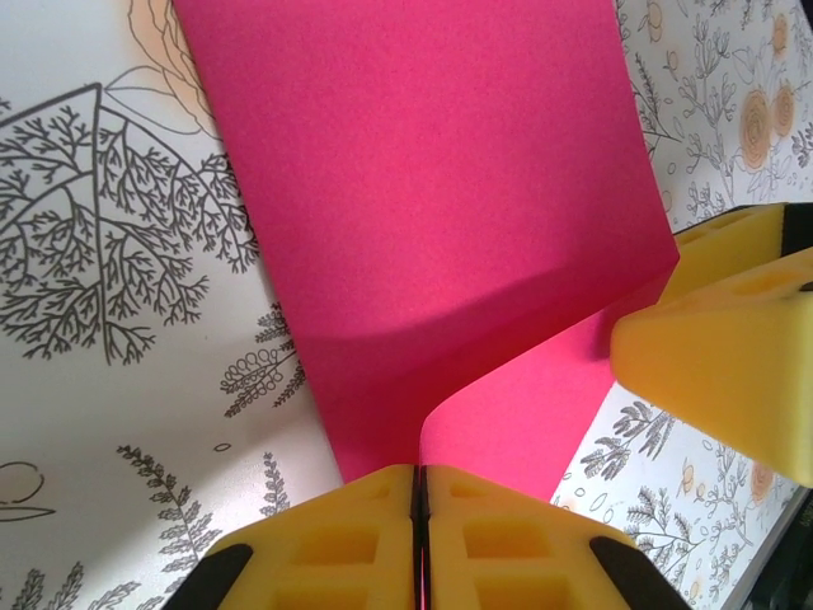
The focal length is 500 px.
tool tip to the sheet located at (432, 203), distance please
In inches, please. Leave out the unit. 2.4
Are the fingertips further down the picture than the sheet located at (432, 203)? yes
